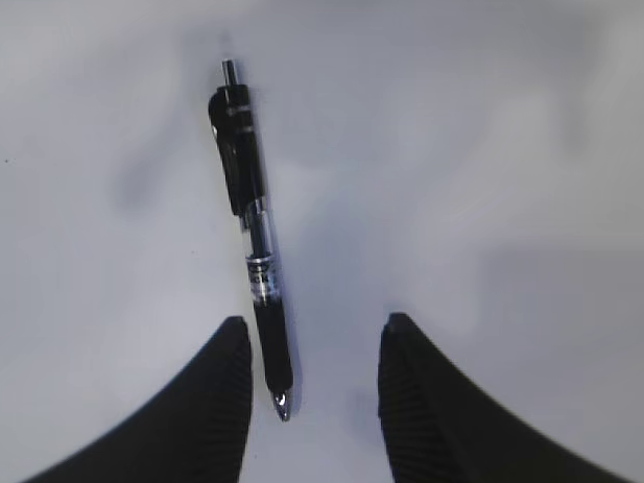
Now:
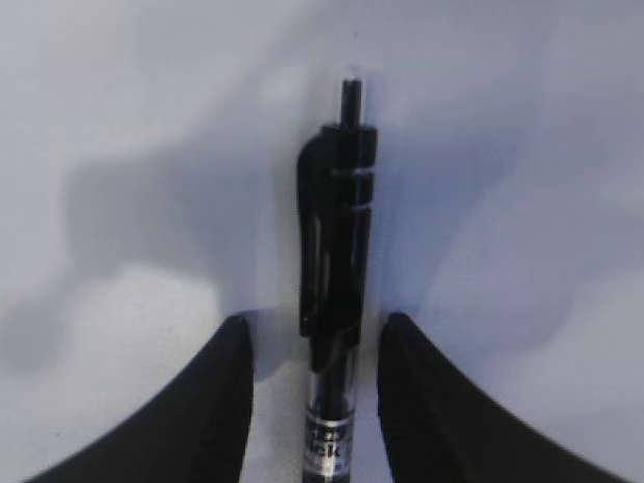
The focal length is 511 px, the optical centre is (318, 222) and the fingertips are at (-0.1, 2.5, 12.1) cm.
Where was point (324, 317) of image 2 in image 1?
[241, 195]
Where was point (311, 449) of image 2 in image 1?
[252, 281]
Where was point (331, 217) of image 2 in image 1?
[232, 138]
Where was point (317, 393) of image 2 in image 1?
[250, 244]
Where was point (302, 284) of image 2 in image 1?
[225, 182]
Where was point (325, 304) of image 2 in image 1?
[240, 188]
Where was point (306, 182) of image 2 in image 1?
[214, 121]
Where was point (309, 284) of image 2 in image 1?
[229, 183]
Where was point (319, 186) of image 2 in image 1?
[223, 122]
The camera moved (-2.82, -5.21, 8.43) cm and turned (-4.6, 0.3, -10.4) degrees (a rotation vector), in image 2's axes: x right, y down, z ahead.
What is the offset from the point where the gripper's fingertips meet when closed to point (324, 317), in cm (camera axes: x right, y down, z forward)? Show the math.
Match in image 1: (241, 195)
Lens distortion: small
Without the rotation = (241, 195) rotated by (4.6, -0.3, 10.4) degrees = (248, 140)
Shift in y = 140 - 317 = -177 px
Pixels from centre = 140 - 222 = -82 px
Depth = (focal length · move down - pixels from centre · move ahead) / shift = (511 · (-5.21) - (-82) · 8.43) / (-177) = (-2662.31 - (-691.26)) / (-177) = -1971.05 / (-177) = 11.1 cm
Right of the camera = (x - centre x) · depth / focal length = (324 - 318) · 11.1 / 511 = 0.1 cm
Down from the camera = (y - centre y) · depth / focal length = (317 - 222) · 11.1 / 511 = 2.1 cm
From the fingertips = (right, down, depth) - fingertips = (0.1, 2.1, 11.1) - (-0.1, 2.5, 12.1) = (0.2, -0.4, -1.0) cm
Between the fingers? yes
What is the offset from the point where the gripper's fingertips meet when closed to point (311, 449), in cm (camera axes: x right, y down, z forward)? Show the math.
Match in image 1: (252, 281)
Lens distortion: small
Without the rotation = (252, 281) rotated by (4.6, -0.3, 10.4) degrees = (244, 227)
Shift in y = 227 - 449 = -222 px
Pixels from centre = 227 - 222 = 5 px
Depth = (focal length · move down - pixels from centre · move ahead) / shift = (511 · (-5.21) - 5 · 8.43) / (-222) = (-2662.31 - 42.15) / (-222) = -2704.46 / (-222) = 12.2 cm
Right of the camera = (x - centre x) · depth / focal length = (311 - 318) · 12.2 / 511 = -0.2 cm
Down from the camera = (y - centre y) · depth / focal length = (449 - 222) · 12.2 / 511 = 5.4 cm
From the fingertips = (right, down, depth) - fingertips = (-0.2, 5.4, 12.2) - (-0.1, 2.5, 12.1) = (-0.1, 2.9, 0.1) cm
Between the fingers? no
